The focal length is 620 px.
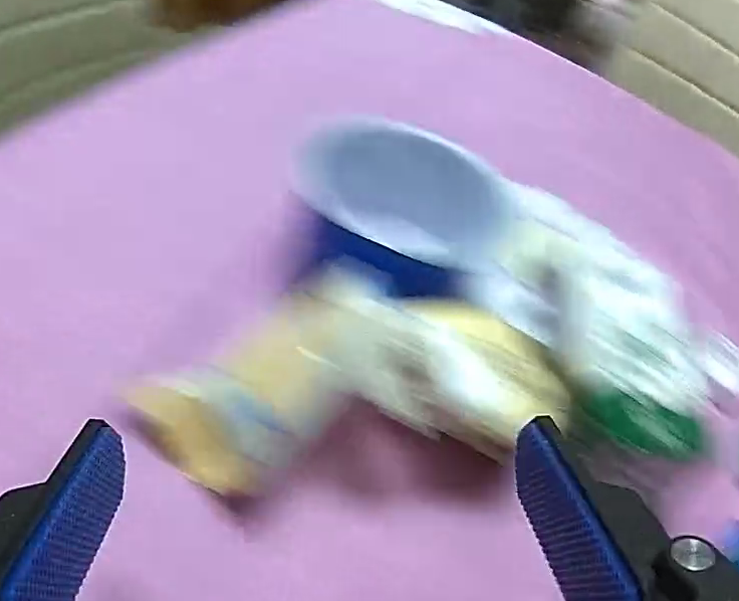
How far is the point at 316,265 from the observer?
0.761 feet

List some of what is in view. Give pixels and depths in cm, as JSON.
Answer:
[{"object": "green-and-white packet", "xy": [633, 376], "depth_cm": 21.8}, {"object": "pale snack wrapper", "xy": [261, 396], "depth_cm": 17.4}, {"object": "blue paper cup", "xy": [392, 205], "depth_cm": 27.4}]

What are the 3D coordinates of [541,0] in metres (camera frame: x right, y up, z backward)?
(0.944, 1.576, -2.940)

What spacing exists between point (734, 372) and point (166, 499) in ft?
0.908

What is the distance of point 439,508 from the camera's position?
7.90 inches

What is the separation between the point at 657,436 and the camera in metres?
0.196

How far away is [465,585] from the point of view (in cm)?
18.3

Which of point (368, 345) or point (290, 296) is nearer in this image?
point (368, 345)

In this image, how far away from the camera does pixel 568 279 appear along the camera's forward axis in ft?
0.815

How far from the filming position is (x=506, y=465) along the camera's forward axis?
220mm

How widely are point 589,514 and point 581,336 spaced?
150 millimetres

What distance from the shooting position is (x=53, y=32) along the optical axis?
504 mm

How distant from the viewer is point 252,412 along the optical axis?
17.3 centimetres

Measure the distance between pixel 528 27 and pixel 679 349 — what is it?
3.272m

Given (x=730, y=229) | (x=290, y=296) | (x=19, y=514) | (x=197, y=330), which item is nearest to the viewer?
(x=19, y=514)

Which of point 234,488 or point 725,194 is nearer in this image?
point 234,488

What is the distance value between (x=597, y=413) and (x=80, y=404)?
0.175 metres

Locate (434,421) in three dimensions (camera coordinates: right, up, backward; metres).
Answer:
(0.019, -0.036, -0.181)
